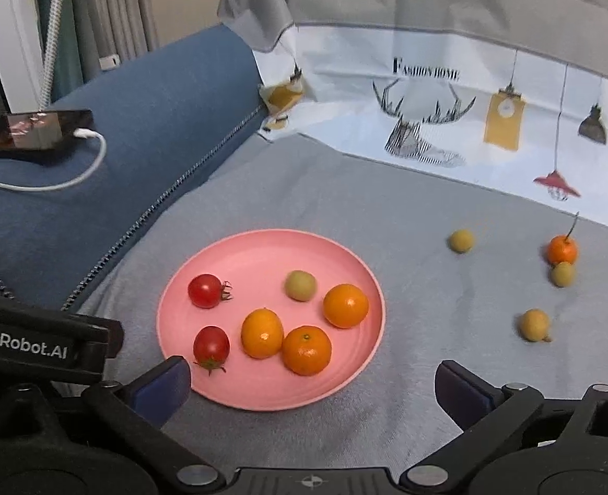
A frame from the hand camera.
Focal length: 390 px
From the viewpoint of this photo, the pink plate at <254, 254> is 397 millimeters away.
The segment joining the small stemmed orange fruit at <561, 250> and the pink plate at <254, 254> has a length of 340 millimeters.
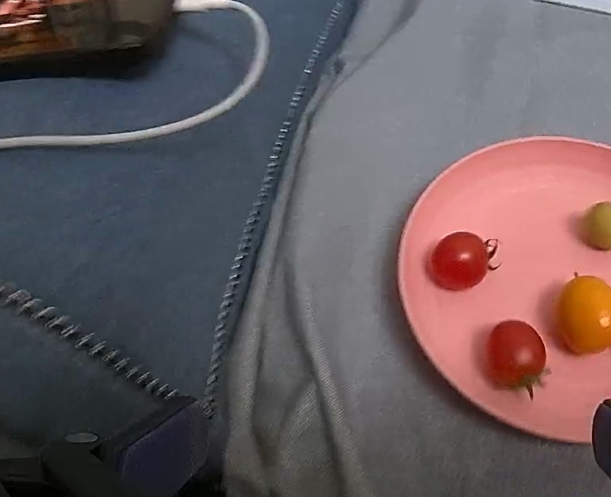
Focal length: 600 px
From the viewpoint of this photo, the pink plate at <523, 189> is 344 millimeters away.
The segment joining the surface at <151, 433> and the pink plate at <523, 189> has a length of 292 millimeters.
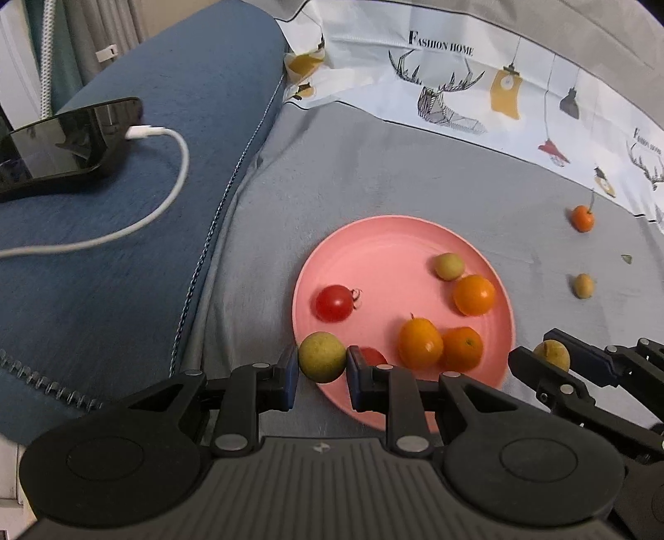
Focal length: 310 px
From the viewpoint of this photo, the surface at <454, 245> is 283 millimeters away.
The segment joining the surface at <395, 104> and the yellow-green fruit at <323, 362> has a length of 451 millimeters.
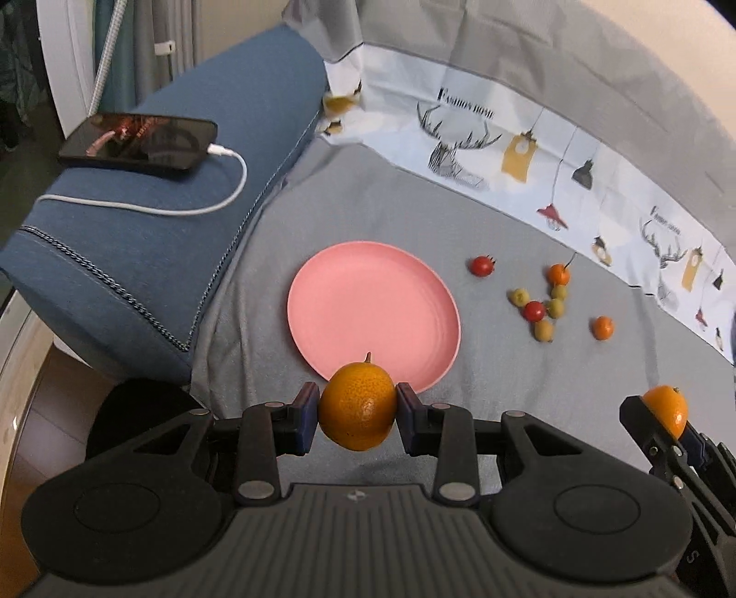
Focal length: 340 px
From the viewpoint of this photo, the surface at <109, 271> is 200 millimeters away.
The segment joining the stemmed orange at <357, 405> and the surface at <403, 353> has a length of 251 millimeters.
